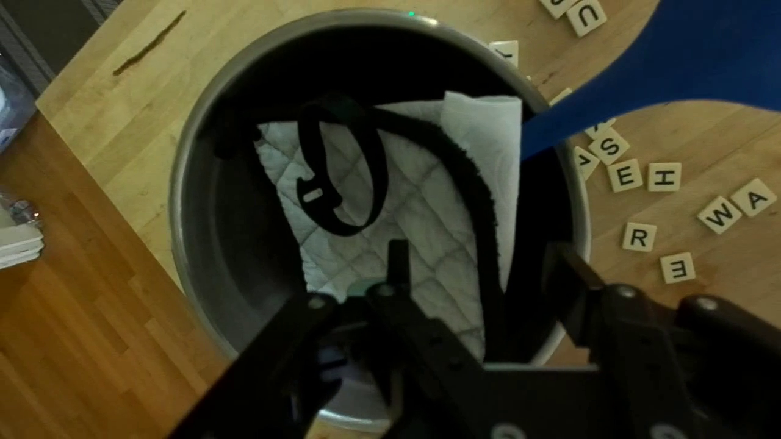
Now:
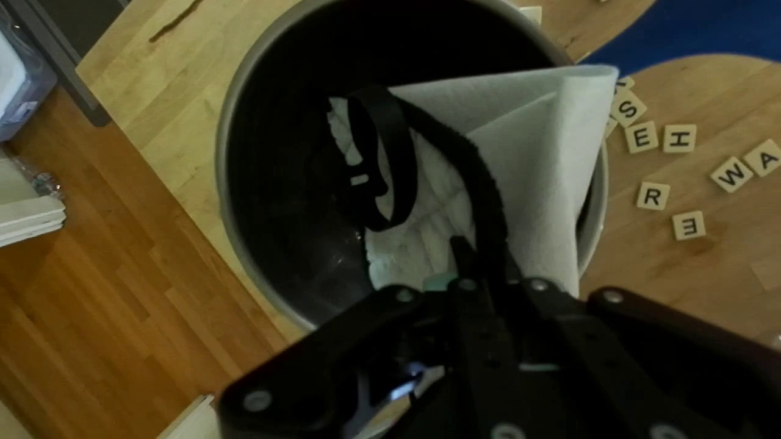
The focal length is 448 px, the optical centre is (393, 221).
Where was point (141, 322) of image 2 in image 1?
[119, 355]
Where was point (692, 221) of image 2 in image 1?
[681, 263]
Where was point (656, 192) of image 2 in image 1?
[643, 233]
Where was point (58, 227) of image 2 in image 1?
[35, 256]
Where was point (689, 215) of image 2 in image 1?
[677, 257]
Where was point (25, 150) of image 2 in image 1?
[4, 177]
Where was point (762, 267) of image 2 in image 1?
[755, 312]
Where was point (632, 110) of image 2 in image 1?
[614, 147]
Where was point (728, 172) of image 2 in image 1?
[716, 212]
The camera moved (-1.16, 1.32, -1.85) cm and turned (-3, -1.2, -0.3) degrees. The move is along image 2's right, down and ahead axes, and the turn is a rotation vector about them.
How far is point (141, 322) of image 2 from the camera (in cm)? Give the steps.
Match in image 1: (119, 355)
Lens distortion: small
Without the rotation = (119, 355) rotated by (3, 1.2, 0.3) degrees = (135, 327)
Parallax in x = 135 - 141 = -6 px, too small to triangulate
Depth by eye ≈ 169.2 cm
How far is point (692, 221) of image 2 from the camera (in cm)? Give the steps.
Match in image 1: (681, 263)
Lens distortion: small
Without the rotation = (681, 263) rotated by (3, 1.2, 0.3) degrees = (693, 241)
Parallax in y = 241 - 221 = 20 px
Pixels from centre = 241 - 221 = 20 px
Depth = (focal length × move down - pixels from centre × move ahead) / parallax = (448 × 1.32 - 20 × (-1.85)) / 20 = (591.36 - (-37)) / 20 = 628.36 / 20 = 31.4 cm
